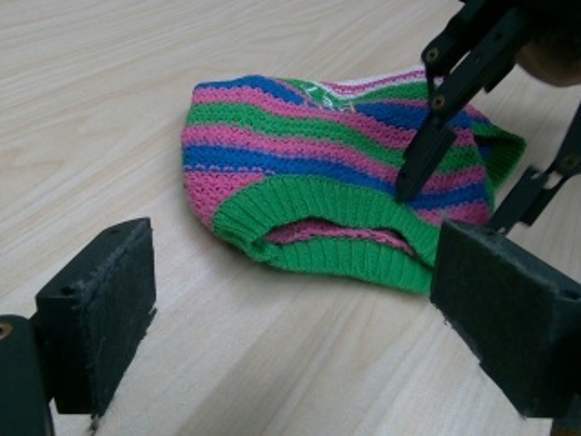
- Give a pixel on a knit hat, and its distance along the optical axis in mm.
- column 329, row 171, 199 mm
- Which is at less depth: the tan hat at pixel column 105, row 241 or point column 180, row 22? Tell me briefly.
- There isn't a tan hat in this view.
